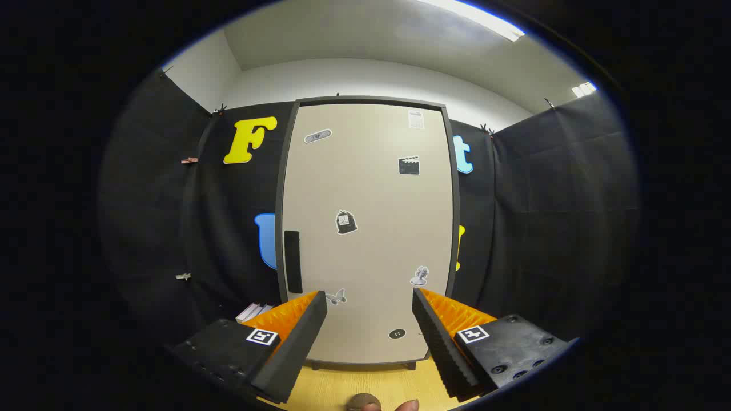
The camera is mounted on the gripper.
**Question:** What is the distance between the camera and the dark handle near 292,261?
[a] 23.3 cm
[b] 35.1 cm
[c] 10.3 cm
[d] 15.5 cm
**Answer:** b

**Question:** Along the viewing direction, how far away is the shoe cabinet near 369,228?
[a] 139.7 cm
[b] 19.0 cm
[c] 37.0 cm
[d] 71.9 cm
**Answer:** c

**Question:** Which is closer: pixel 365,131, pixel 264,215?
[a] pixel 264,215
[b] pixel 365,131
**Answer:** b

